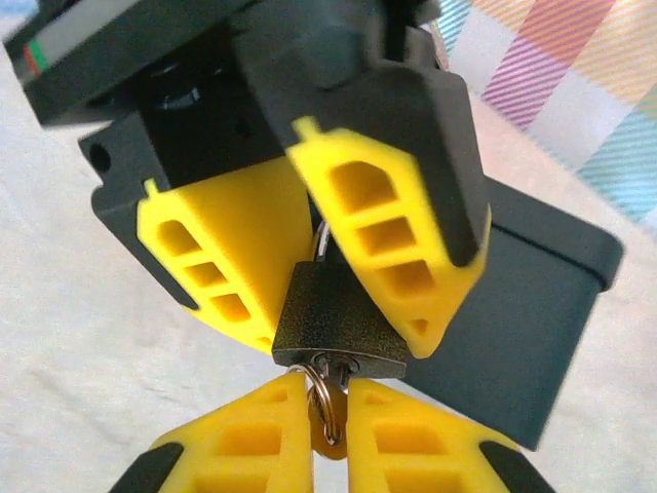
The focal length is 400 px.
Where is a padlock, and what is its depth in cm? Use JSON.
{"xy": [331, 313], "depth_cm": 9.5}
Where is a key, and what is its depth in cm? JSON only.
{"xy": [325, 385], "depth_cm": 8.4}
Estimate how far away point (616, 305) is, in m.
0.33
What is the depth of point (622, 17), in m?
0.41
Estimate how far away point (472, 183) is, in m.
0.07
